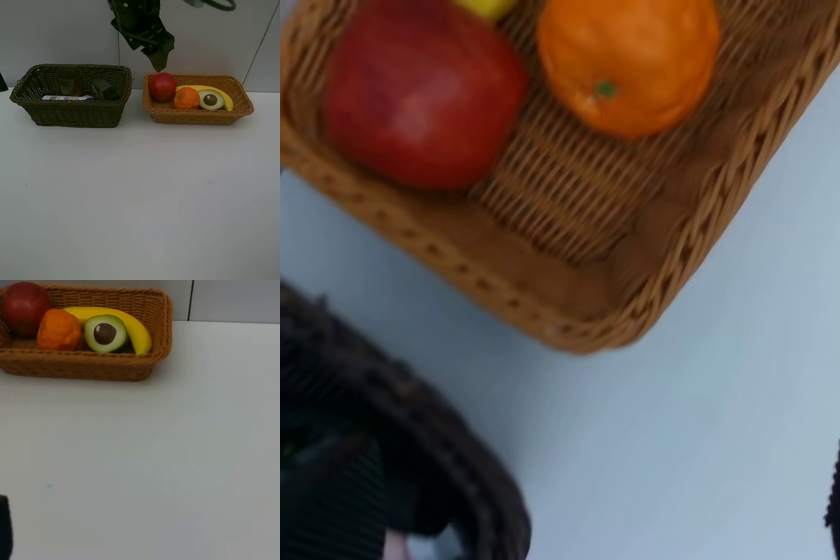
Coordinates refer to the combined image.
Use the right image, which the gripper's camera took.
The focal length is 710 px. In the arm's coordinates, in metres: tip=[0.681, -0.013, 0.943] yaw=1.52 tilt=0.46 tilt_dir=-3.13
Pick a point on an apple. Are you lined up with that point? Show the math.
Apple: pixel (426, 95)
Going straight down, the gripper lands at: (611, 371)
Offset right in the image: about -0.066 m
Offset up in the image: about 0.108 m
Image right, in the arm's axes = (cos(yaw), sin(yaw)) = (cos(1.52), sin(1.52)) = (0.051, 0.999)
Image up, in the arm's axes = (-sin(yaw), cos(yaw)) = (-0.999, 0.051)
Move = offset right * image right + offset up * image up = -0.066 * (0.051, 0.999) + 0.108 * (-0.999, 0.051) = (-0.111, -0.060) m
Target = tip + move = (0.681, -0.013) + (-0.111, -0.060) = (0.570, -0.073) m
Length of the move = sqrt((-0.111)^2 + (-0.060)^2) = 0.126 m
Lined up (within 0.02 m)? 0.126 >= 0.02, so no
